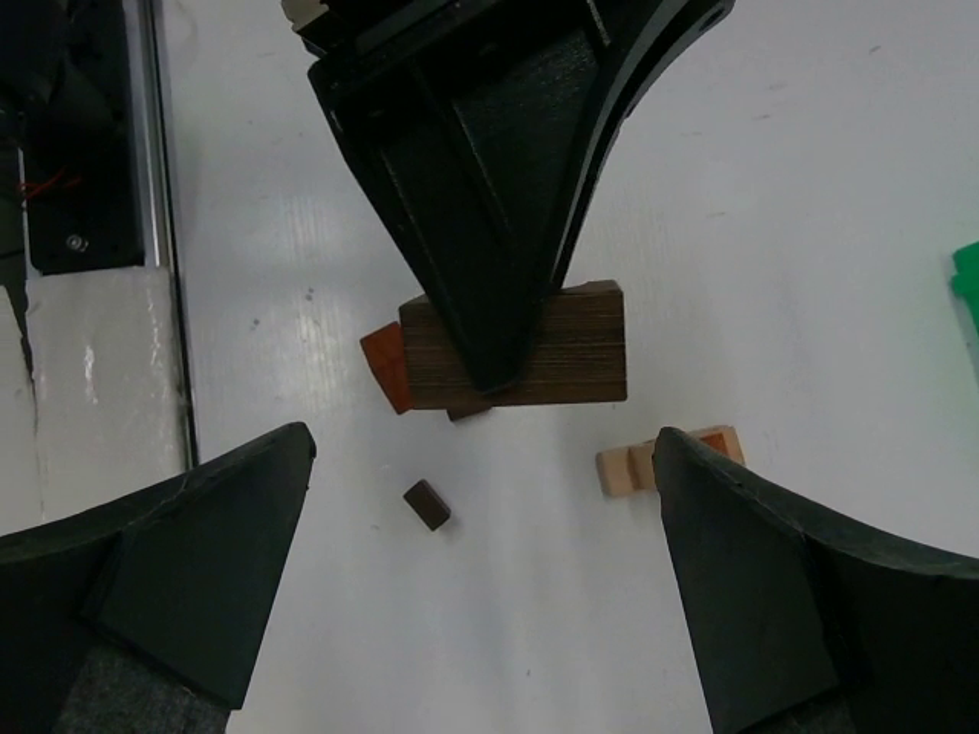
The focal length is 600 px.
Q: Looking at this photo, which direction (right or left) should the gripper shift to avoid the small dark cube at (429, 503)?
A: Right.
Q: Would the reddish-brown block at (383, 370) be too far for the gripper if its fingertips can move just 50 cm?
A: No.
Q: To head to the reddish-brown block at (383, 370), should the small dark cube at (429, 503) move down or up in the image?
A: Up.
